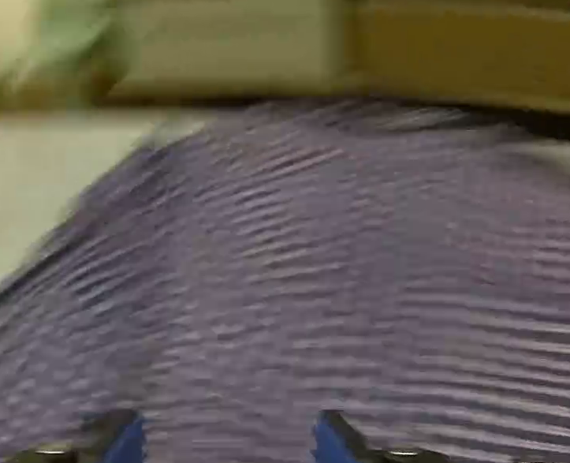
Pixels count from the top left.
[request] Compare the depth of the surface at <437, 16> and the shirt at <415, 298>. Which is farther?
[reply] The surface at <437, 16>.
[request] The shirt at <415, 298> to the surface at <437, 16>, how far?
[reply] Estimated: 108.4 cm.
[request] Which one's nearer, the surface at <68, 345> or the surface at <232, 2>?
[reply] The closer one is the surface at <68, 345>.
